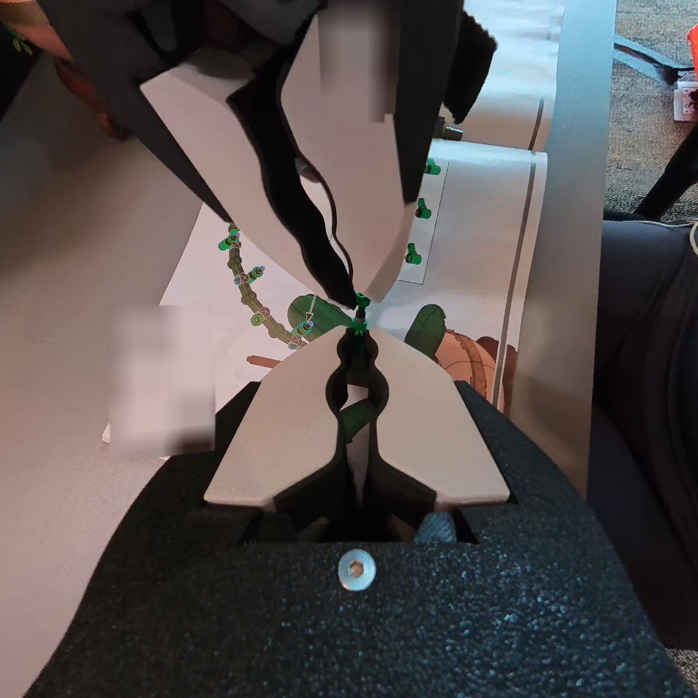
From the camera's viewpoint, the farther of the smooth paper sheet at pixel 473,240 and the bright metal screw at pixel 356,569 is the smooth paper sheet.
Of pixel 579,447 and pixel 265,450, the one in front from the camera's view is pixel 265,450.
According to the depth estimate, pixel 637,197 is 35.5 inches from the camera.
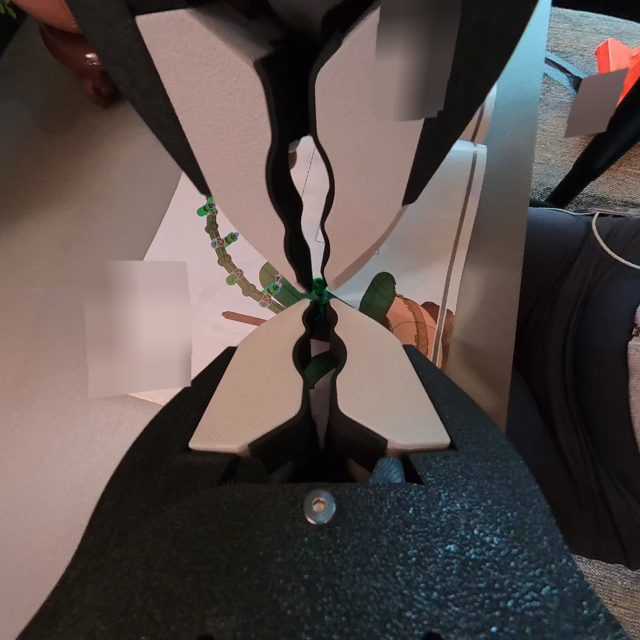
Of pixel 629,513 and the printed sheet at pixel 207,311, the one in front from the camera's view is the printed sheet at pixel 207,311.
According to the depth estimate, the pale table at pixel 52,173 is 6.7 inches from the camera.
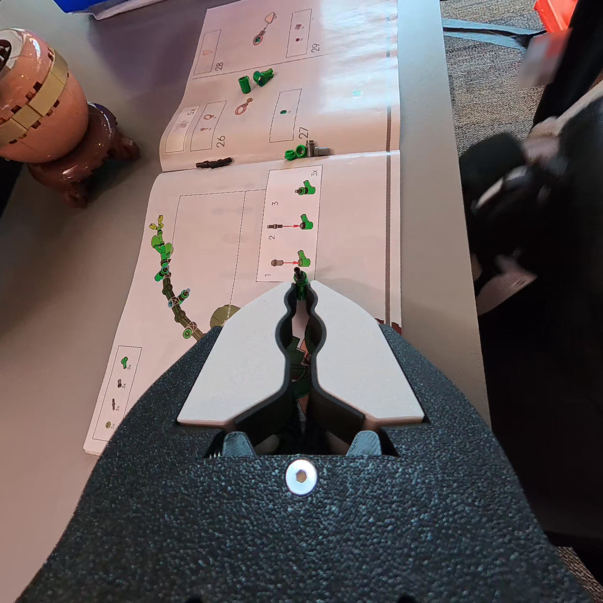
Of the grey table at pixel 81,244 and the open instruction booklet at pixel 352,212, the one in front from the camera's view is the open instruction booklet.
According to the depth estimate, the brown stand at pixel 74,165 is 7.3 inches from the camera.
